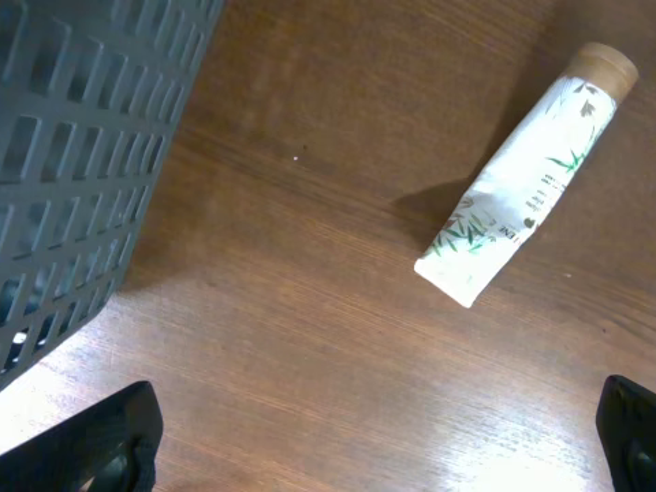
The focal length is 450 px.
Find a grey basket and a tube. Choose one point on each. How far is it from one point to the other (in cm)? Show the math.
Grey basket: pixel (70, 73), depth ≈ 17.9 cm
Tube: pixel (515, 190), depth ≈ 33.3 cm
Offset across the image ≈ 22.9 cm
Depth offset = 33.3 - 17.9 = 15.4 cm
Straight-line distance = √(offset across the image² + depth offset²) = √(22.9² + 15.4²) = 27.6 cm
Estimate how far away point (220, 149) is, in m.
0.350
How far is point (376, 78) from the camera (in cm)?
34.5
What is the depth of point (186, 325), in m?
0.370
